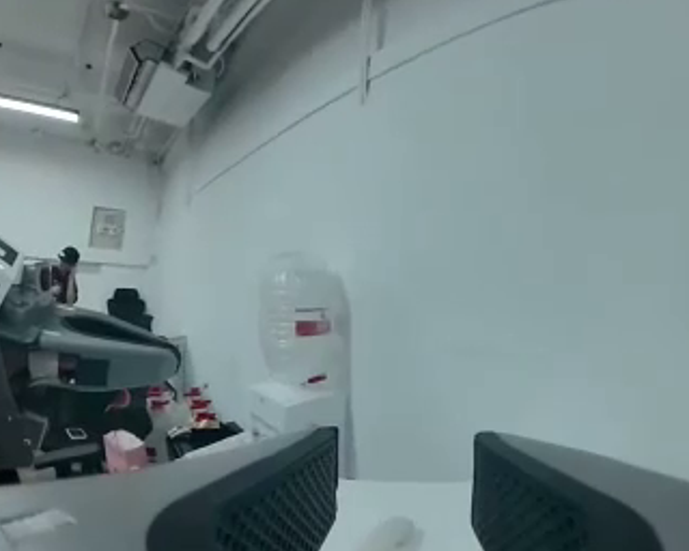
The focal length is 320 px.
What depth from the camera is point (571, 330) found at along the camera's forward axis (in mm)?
633

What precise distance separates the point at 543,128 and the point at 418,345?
0.733 metres

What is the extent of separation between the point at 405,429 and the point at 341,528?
504 mm

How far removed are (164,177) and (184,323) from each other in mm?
2545

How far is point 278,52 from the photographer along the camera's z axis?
2.059 m

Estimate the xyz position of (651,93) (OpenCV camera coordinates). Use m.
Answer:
(0.690, -0.440, 0.488)

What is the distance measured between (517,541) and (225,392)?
2.453 metres

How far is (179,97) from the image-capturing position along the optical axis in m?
2.610

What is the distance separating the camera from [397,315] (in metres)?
1.064

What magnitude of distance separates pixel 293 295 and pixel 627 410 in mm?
1050

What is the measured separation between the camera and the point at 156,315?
4.264 meters

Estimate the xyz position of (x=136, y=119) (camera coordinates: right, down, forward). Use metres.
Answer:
(-2.579, -1.847, 3.556)

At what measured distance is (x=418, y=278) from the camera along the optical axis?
3.291ft

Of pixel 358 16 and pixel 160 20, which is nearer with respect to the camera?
pixel 358 16

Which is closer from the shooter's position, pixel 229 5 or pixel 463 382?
pixel 463 382

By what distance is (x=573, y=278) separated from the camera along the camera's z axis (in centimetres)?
63.8

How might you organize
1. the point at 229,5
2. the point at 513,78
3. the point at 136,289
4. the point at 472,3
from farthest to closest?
the point at 136,289, the point at 229,5, the point at 472,3, the point at 513,78

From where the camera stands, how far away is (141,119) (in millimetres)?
3561

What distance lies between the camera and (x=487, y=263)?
82.0 cm

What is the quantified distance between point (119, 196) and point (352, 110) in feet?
14.857

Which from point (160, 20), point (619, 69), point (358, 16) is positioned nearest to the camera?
point (619, 69)

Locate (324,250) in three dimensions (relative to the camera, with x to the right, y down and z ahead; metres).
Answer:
(-0.089, -0.105, 1.400)
